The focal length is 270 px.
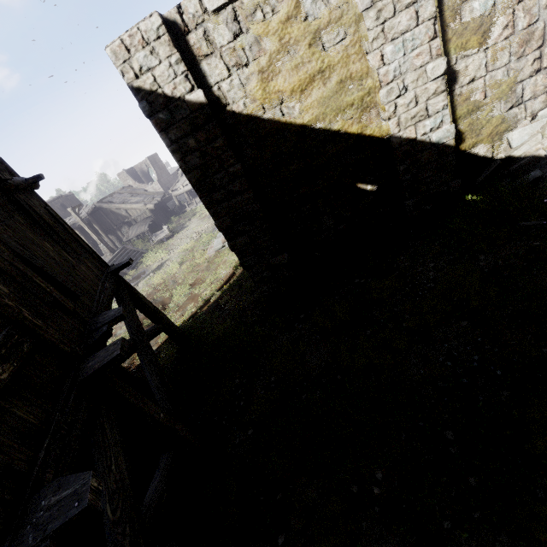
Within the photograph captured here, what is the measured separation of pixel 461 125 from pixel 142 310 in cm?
994

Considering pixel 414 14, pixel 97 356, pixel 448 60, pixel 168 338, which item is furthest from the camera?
pixel 168 338

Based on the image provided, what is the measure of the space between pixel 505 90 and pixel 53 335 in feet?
32.2

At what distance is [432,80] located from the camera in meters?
5.68

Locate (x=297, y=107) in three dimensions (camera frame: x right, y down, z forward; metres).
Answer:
(0.53, -3.75, 6.17)

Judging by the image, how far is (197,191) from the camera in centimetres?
685

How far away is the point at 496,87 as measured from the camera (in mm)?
6051

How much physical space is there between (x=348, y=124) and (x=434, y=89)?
182 cm

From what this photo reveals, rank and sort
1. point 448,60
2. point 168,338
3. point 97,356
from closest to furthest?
point 97,356
point 448,60
point 168,338

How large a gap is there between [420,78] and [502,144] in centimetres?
291

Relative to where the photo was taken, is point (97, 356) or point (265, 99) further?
point (265, 99)

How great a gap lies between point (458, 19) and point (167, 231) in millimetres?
24224

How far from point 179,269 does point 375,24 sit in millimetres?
15838

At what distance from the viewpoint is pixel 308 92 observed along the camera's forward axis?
6000 mm

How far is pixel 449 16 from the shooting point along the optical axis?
5402 millimetres

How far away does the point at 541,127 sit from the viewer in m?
6.26

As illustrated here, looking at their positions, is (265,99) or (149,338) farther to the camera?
(149,338)

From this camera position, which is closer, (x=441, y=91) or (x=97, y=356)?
(x=97, y=356)

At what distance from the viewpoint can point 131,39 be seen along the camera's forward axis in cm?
532

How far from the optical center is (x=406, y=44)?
5387 mm

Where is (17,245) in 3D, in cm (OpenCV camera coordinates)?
(-416, -45, 444)

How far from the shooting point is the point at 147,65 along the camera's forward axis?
5.53m

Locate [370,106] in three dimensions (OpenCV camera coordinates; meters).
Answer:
(2.18, -3.76, 6.15)
